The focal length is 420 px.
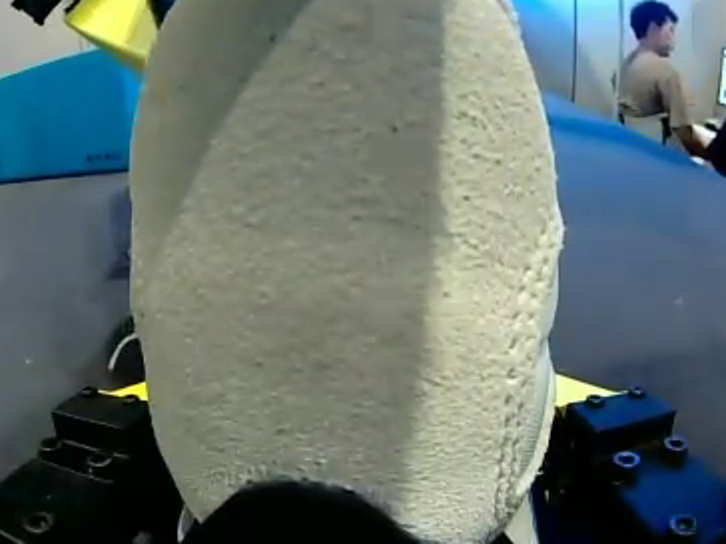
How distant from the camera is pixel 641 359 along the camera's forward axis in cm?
14.4

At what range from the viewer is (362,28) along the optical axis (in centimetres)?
4.2

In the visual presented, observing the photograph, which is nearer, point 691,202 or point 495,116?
point 495,116

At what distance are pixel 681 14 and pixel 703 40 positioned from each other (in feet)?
0.852

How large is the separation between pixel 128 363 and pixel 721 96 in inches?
116.99

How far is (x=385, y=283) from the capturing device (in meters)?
0.047

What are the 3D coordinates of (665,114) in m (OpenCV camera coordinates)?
(1.317, -0.628, 1.388)

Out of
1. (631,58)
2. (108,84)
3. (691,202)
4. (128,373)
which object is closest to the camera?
(128,373)

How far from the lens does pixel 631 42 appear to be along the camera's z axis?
4.879 feet

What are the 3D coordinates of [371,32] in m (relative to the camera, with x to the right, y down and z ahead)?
(0.001, -0.027, 0.042)

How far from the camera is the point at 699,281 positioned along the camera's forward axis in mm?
182

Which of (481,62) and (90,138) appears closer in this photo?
(481,62)

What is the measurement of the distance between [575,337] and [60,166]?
0.528 meters

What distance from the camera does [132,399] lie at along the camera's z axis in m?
0.079

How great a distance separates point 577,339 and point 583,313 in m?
0.020

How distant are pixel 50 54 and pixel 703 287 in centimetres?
276.5

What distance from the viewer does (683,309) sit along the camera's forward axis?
165mm

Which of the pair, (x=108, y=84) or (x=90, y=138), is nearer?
(x=108, y=84)

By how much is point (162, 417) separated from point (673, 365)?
0.177 m

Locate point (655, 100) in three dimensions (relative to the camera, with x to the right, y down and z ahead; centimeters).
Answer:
(131.6, -71.3, 143.8)

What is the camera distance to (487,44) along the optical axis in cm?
4.4

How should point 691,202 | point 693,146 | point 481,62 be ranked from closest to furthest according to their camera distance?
point 481,62 < point 691,202 < point 693,146

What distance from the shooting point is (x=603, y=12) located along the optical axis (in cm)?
153.1
